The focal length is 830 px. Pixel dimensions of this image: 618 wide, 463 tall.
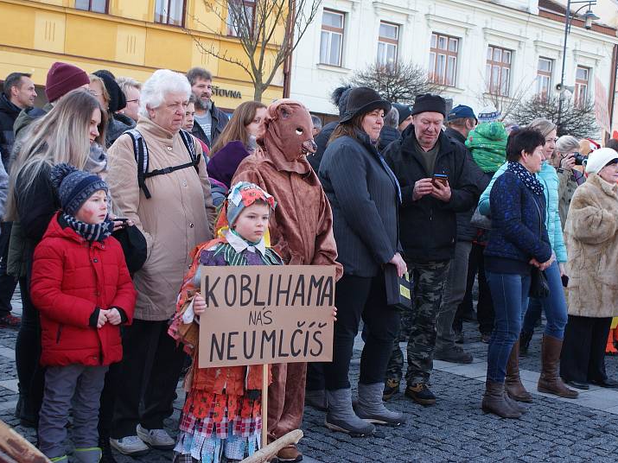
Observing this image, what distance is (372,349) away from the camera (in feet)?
18.4

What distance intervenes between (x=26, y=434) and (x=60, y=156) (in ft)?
5.41

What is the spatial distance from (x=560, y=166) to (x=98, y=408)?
6.91 meters

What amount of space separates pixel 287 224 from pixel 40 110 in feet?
9.87

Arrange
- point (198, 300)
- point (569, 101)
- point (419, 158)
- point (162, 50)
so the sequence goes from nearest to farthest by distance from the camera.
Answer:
point (198, 300) → point (419, 158) → point (162, 50) → point (569, 101)

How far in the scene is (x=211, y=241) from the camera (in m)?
4.40

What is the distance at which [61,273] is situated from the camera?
4112mm

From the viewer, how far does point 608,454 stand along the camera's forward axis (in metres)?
5.30

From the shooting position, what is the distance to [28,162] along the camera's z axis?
444cm

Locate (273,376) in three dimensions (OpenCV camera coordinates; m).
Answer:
(-0.20, 0.82, 4.65)

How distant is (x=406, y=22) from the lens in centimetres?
2824

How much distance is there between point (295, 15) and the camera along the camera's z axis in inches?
760

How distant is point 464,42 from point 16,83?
2418 centimetres

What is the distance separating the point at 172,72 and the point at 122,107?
152 cm

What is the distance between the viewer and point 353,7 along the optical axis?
26.6 meters

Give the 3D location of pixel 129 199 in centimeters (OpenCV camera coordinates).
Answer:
(-100, -18, 456)

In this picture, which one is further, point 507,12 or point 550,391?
point 507,12

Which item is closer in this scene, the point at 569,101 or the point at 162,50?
the point at 162,50

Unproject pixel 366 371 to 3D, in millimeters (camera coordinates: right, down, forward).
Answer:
(393, 954, 5612)

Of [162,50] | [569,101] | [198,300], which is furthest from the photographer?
[569,101]

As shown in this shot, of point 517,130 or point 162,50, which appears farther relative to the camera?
point 162,50

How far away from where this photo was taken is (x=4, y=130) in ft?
26.4

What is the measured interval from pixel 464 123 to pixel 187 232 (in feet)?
14.3
